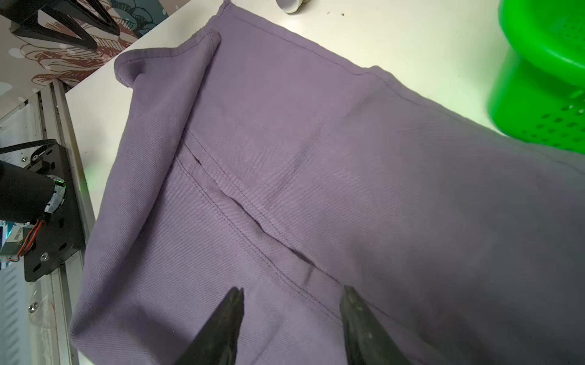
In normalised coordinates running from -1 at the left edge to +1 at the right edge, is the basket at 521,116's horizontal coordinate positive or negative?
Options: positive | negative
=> positive
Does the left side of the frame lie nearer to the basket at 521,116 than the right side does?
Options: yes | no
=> no
